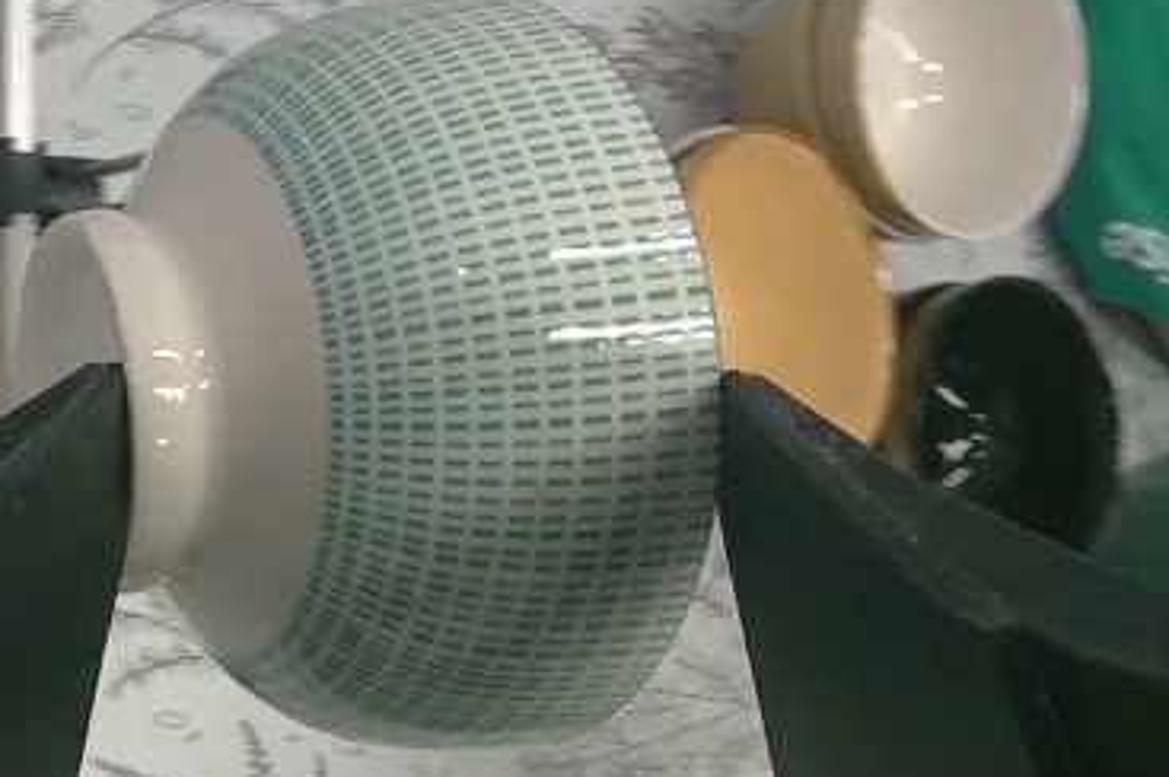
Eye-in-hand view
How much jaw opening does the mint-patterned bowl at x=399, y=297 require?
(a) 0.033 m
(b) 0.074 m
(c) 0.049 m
(b)
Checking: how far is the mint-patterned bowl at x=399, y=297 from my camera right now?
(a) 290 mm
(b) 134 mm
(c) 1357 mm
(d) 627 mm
(b)
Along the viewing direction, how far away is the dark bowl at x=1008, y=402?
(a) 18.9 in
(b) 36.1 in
(a)
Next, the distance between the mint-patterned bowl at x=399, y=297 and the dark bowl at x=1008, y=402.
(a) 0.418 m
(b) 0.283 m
(a)
